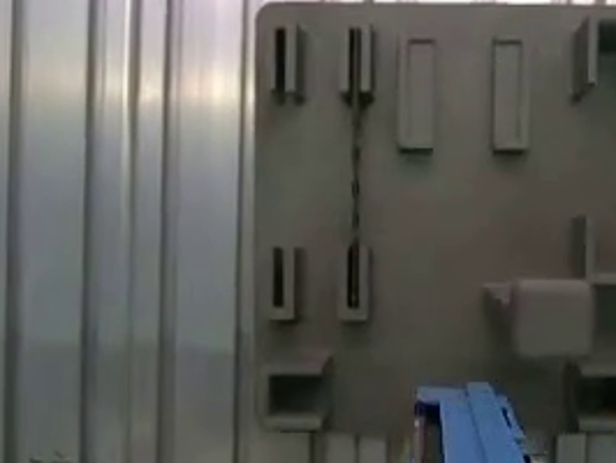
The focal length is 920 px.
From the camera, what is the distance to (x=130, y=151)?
0.497 m

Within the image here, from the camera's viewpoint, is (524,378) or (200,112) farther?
(200,112)

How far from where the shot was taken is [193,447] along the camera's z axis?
48.8 centimetres

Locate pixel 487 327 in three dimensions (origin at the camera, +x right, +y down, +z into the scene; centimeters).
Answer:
(9.2, 4.9, 46.2)

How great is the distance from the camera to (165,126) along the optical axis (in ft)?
1.617

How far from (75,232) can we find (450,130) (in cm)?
20.2

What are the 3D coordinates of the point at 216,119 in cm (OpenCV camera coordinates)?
(-4.6, -5.8, 48.8)

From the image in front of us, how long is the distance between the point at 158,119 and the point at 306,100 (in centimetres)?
7.9

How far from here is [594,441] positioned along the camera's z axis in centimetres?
46.1

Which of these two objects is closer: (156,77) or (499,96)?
(499,96)

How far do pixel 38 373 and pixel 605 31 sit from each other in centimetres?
33.7

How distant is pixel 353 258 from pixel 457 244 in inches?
2.12

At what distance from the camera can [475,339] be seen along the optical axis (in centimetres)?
46.2

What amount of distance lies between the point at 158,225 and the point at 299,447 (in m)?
0.137

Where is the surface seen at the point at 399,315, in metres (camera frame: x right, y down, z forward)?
(0.047, 0.043, 0.467)

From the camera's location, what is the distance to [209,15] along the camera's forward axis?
0.490m

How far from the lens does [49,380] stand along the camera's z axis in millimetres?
498

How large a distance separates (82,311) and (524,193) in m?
0.237

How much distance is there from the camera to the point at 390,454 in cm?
47.6

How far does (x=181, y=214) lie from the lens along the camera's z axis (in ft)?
1.607
